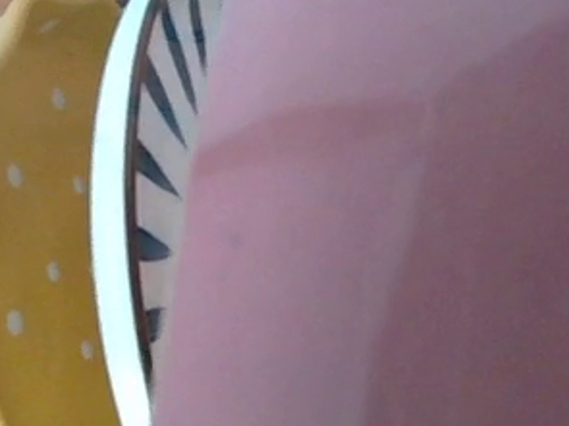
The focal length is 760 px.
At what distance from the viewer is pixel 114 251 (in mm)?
148

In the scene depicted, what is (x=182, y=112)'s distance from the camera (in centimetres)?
18.1

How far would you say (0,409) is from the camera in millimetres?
167

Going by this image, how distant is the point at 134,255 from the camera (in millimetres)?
146

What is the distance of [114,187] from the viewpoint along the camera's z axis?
5.94 inches
